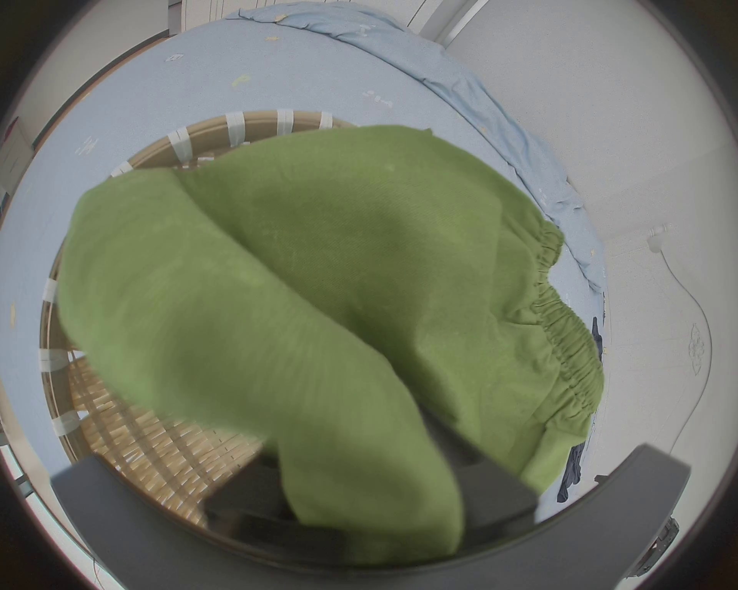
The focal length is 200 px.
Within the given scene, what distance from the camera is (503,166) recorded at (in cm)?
34.5

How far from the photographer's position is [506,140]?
34.6cm

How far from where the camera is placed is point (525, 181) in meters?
0.377

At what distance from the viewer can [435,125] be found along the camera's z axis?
0.883 feet

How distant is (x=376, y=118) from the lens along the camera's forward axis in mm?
216

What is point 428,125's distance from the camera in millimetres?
259

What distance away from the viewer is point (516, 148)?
0.350 meters
